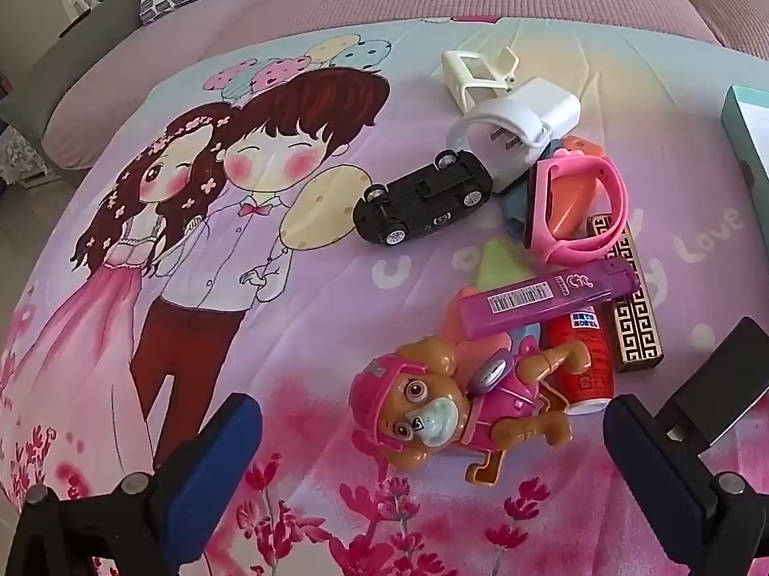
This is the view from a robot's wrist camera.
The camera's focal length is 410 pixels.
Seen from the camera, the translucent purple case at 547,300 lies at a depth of 16 centimeters.
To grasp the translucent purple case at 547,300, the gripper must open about 2 centimeters.
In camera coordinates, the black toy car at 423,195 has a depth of 21 centimeters.
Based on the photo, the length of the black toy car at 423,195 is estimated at 8 centimeters.
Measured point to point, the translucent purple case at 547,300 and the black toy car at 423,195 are 9 centimeters apart.
